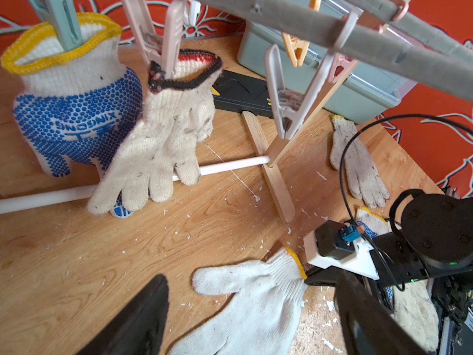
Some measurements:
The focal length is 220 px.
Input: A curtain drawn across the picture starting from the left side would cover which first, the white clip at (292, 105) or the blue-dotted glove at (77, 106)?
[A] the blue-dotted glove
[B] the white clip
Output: A
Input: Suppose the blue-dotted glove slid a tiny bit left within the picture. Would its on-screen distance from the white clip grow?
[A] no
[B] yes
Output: B
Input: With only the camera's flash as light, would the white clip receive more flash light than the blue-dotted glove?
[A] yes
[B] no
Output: A
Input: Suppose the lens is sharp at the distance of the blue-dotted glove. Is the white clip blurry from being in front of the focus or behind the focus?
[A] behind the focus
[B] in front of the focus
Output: B
